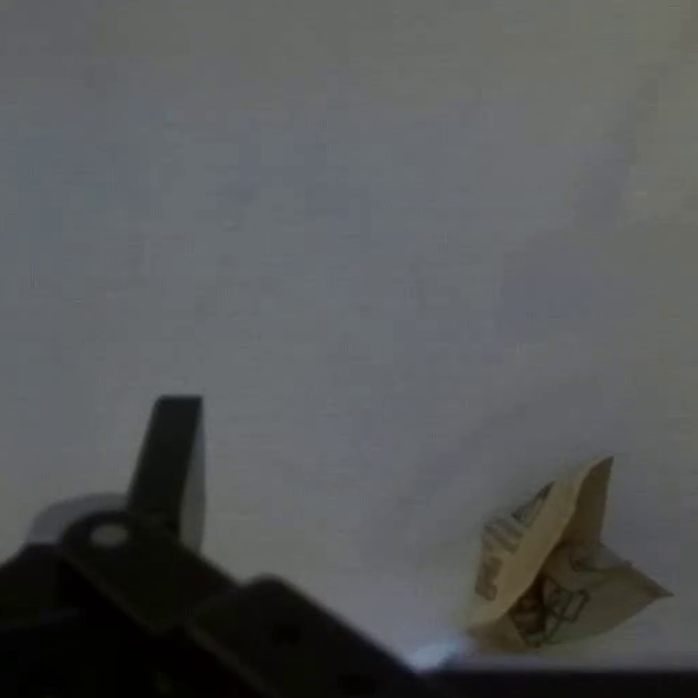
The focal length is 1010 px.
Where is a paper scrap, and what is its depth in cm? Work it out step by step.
Position in the image: (564, 584)
Edges: (521, 501), (580, 641)
Size in the image = √((580 − 521)² + (641 − 501)²) = 152 px
Actual size ≈ 3.2 cm
Distance from the camera = focal length × actual size / size in the image = 1010 × 3.2 / 152 = 21.3 cm
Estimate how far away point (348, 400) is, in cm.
21.3
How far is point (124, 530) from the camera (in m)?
0.12
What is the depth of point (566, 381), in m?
0.22
